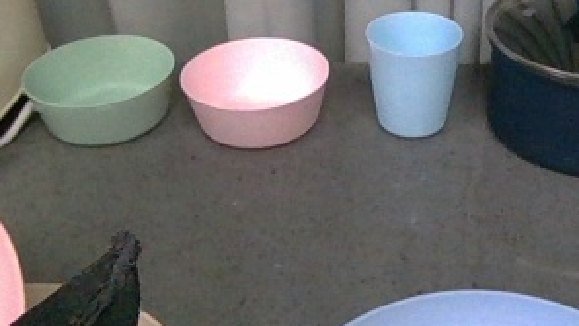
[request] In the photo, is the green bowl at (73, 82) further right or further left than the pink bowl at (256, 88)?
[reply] left
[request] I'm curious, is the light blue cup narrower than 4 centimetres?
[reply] no
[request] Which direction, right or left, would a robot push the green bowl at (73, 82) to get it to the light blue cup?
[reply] right
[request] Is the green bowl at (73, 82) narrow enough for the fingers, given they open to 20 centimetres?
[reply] yes
